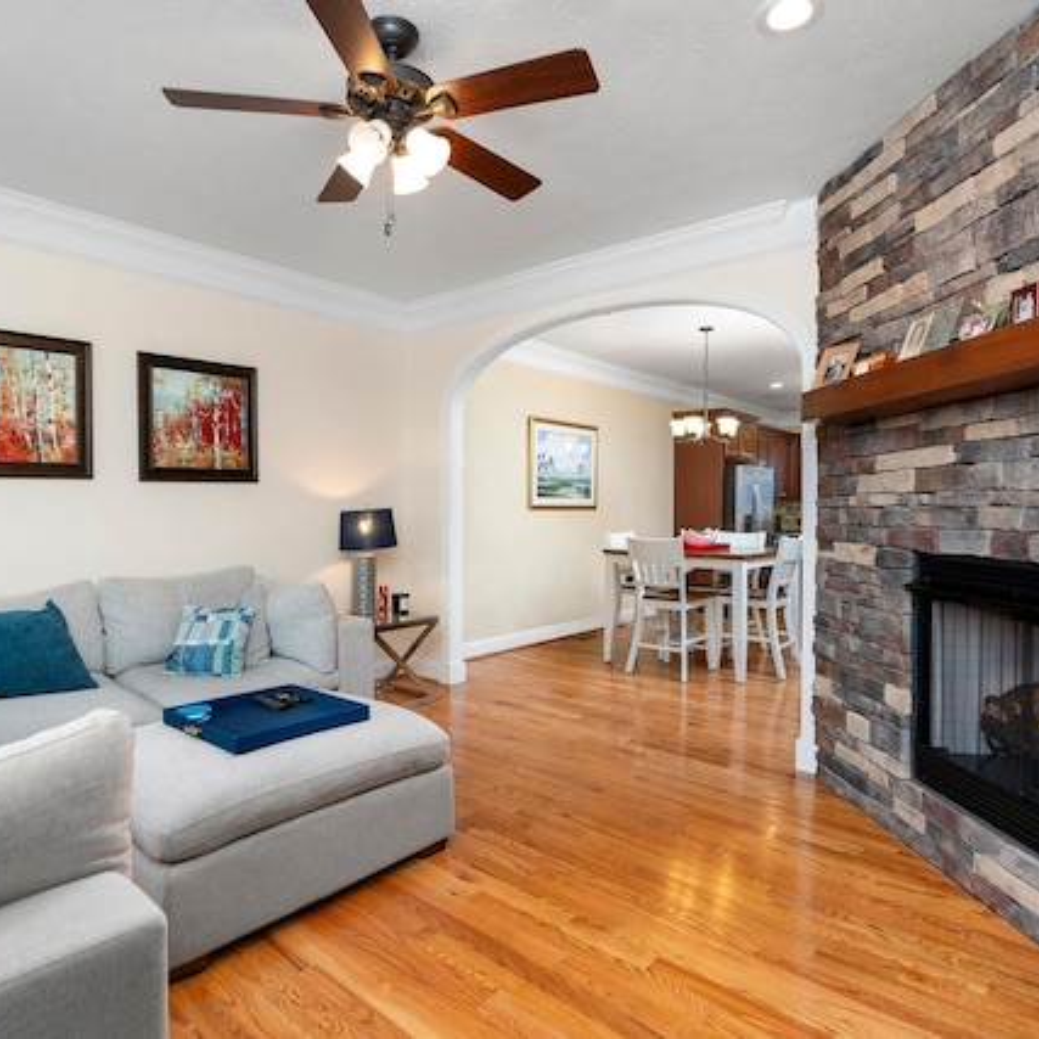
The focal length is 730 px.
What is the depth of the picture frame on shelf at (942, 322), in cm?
235.5
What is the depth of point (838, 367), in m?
2.96
